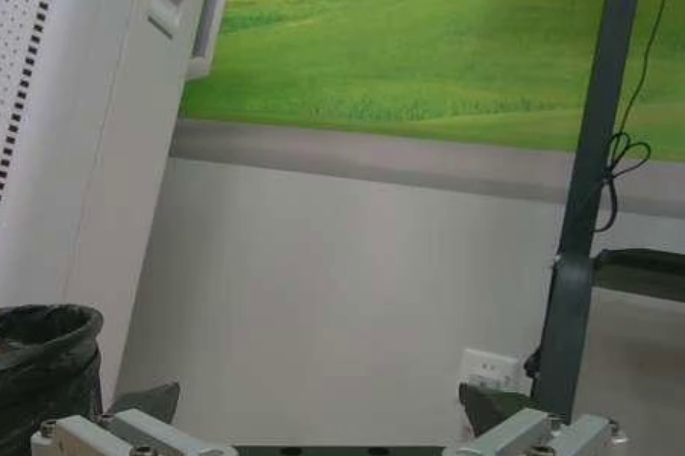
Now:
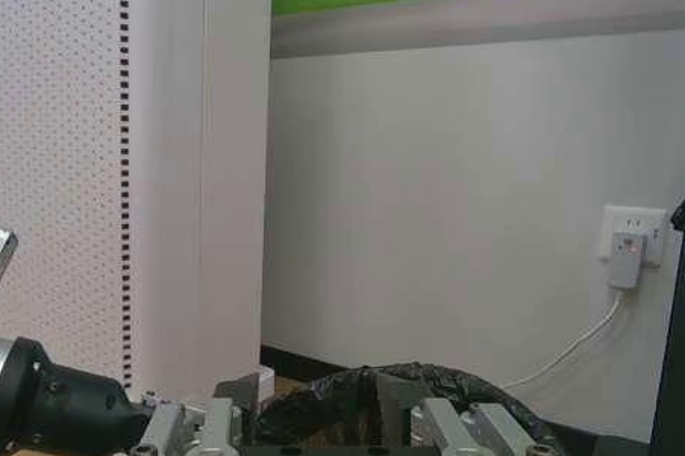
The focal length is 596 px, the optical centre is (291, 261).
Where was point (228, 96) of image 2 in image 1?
[119, 177]
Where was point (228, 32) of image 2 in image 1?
[132, 116]
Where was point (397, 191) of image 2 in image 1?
[273, 306]
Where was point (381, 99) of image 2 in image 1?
[270, 214]
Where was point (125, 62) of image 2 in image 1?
[17, 117]
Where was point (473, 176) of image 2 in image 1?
[347, 302]
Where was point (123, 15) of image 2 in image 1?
[26, 72]
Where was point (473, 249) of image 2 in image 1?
[339, 374]
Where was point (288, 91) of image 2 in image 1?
[180, 190]
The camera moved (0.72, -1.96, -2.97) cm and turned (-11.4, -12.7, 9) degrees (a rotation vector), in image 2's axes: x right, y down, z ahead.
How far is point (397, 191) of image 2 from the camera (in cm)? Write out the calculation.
In image 1: (273, 306)
Lens distortion: small
With the camera's turn undone = (273, 306) rotated by (11.4, 12.7, -9) degrees = (405, 178)
Disparity in y = 178 - 191 = -13 px
Pixels from centre = 178 - 261 = -83 px
Depth = (focal length × move down - pixels from centre × move ahead) / disparity = (596 × (-1.96) - (-83) × (-2.97)) / (-13) = (-1168.16 - 246.51) / (-13) = -1414.67 / (-13) = 108.8 cm
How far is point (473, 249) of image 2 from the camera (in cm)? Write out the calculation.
In image 1: (339, 374)
Lens distortion: small
With the camera's turn undone = (339, 374) rotated by (11.4, 12.7, -9) degrees = (483, 237)
Disparity in y = 237 - 249 = -12 px
Pixels from centre = 237 - 261 = -24 px
Depth = (focal length × move down - pixels from centre × move ahead) / disparity = (596 × (-1.96) - (-24) × (-2.97)) / (-12) = (-1168.16 - 71.28) / (-12) = -1239.44 / (-12) = 103.3 cm
